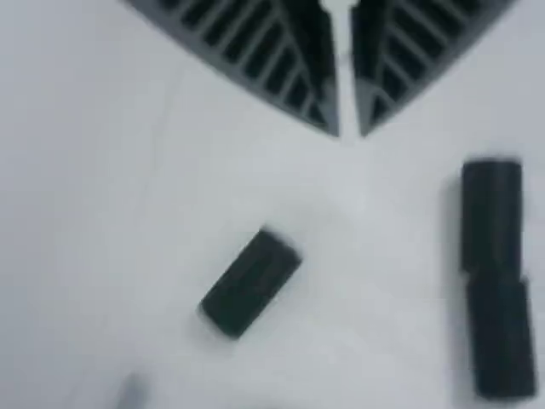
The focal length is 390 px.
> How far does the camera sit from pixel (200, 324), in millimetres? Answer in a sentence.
Pixel (200, 324) appears at a camera distance of 270 millimetres.
